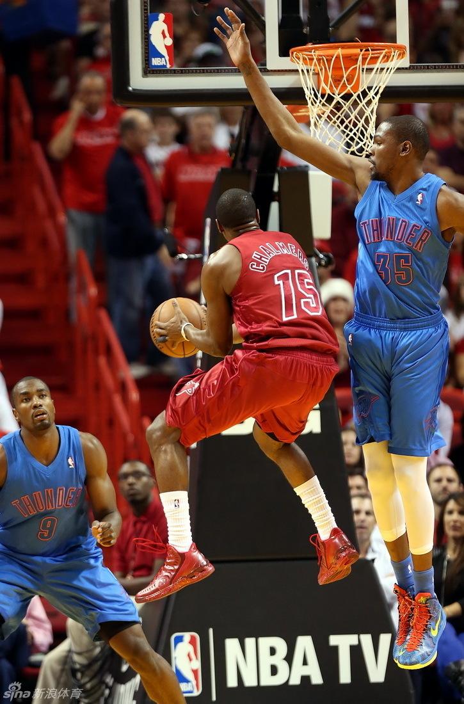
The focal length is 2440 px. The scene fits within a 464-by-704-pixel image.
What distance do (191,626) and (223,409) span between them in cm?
281

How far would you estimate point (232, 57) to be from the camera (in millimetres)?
11328

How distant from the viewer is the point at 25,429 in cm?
1391

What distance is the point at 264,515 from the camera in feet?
46.4

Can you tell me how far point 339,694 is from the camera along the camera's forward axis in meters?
14.0

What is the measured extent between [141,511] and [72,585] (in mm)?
3189

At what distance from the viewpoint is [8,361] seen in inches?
881

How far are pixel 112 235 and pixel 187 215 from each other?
1.16 metres

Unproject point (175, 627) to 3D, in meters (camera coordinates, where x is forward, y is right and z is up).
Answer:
(13.91, -0.32, -1.57)

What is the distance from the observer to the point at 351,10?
12883mm

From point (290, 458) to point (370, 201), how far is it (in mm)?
1448

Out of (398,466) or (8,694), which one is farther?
(8,694)

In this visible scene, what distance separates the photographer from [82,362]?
21.4 m

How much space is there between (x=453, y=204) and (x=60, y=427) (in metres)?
3.73

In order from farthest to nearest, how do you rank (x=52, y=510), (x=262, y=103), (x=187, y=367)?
(x=187, y=367) > (x=52, y=510) > (x=262, y=103)

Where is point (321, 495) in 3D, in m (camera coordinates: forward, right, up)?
(12.34, 0.45, -0.72)

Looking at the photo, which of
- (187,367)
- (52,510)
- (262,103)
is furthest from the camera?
(187,367)

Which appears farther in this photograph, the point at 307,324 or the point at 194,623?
the point at 194,623

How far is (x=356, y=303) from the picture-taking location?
11875 millimetres

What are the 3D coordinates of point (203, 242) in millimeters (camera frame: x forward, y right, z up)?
(15602, -184, 696)

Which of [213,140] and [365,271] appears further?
[213,140]

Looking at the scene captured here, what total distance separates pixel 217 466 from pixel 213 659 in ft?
3.70

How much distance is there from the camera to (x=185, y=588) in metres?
14.0
